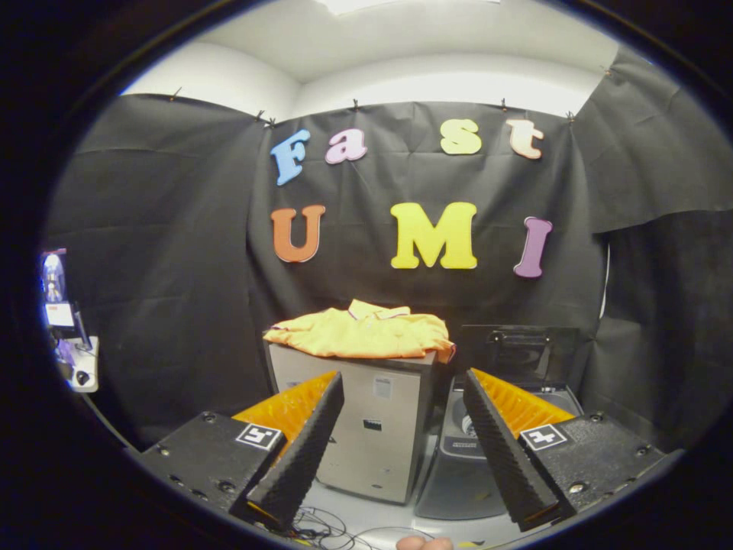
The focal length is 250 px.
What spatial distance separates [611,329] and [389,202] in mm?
1157

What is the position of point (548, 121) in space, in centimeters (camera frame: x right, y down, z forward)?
(87.1, -93.4, 73.2)

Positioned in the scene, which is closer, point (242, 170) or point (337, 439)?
point (337, 439)

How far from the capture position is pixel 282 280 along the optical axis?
1.201 m

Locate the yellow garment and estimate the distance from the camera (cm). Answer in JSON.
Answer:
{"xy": [363, 332], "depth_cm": 52.6}

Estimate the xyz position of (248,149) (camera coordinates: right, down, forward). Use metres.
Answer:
(-0.681, -0.768, 1.049)

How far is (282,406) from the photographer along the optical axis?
0.338 ft

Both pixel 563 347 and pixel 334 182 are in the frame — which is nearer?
pixel 563 347

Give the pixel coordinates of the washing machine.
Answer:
(463, 483)

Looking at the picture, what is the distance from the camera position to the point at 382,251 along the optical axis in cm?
104.6

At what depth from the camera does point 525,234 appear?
85.6cm

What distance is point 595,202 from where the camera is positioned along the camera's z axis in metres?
0.634

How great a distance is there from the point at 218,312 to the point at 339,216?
0.786 m

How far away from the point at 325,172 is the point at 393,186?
353mm

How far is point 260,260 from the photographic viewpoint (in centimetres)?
118.7

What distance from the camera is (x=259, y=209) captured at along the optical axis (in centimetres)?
116.5

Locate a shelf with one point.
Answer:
(66,328)

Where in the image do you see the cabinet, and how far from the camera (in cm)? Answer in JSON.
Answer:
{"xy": [371, 436], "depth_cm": 46.0}

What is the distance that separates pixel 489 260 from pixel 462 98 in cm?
101.1

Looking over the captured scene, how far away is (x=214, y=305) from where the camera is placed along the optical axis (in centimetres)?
100.6

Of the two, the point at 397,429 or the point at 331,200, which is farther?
the point at 331,200
